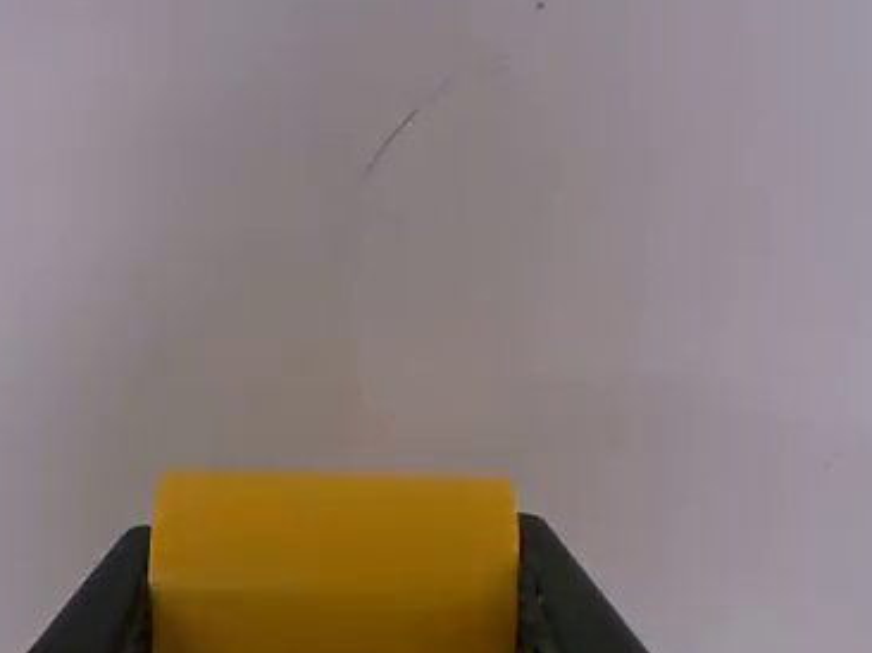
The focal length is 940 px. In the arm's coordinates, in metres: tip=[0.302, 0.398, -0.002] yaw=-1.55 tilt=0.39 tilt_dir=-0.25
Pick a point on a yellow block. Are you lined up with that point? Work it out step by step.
Yellow block: at (337, 613)
Going straight down, the gripper lands at: (329, 577)
Gap right in the image: about 0.000 m
Gap up in the image: about 0.003 m
Image right, in the arm's axes = (cos(yaw), sin(yaw)) = (cos(-1.55), sin(-1.55)) = (0.021, -1.000)
Image up, in the arm's axes = (-sin(yaw), cos(yaw)) = (1.000, 0.021)
Move = gap right * image right + gap up * image up = 0.000 * (0.021, -1.000) + 0.003 * (1.000, 0.021) = (0.003, 0.000) m
Target = tip + move = (0.302, 0.398) + (0.003, 0.000) = (0.305, 0.398) m
Distance to move = sqrt(0.003^2 + 0.000^2) = 0.003 m
Lined up (within 0.02 m)? 0.003 < 0.02, so yes
